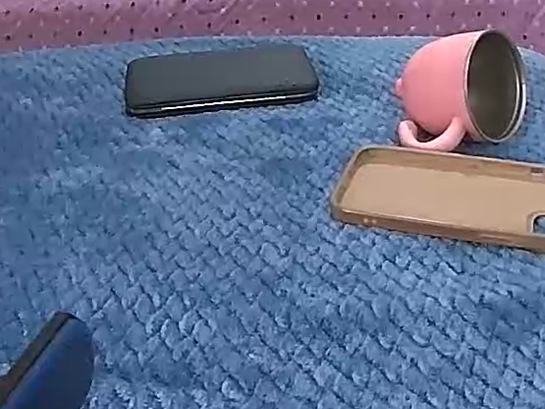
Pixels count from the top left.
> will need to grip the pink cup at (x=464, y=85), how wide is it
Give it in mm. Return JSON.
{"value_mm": 68}
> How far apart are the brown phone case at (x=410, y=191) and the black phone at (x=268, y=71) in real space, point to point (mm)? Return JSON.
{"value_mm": 187}
